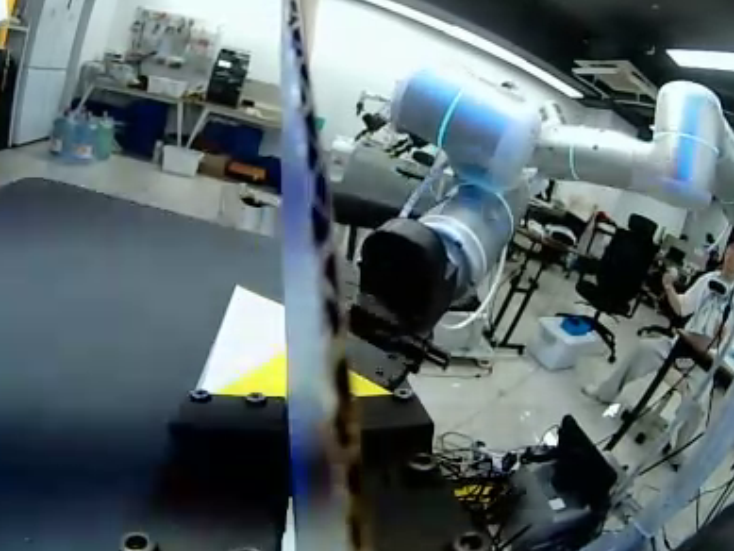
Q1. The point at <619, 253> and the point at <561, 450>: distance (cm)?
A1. Around 262.0 centimetres

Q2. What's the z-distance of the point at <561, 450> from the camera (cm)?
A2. Around 96.5 centimetres

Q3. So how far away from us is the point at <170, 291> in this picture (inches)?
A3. Around 17.2 inches

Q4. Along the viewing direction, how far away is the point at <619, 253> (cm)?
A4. Around 293.2 centimetres

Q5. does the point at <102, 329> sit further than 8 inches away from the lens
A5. Yes

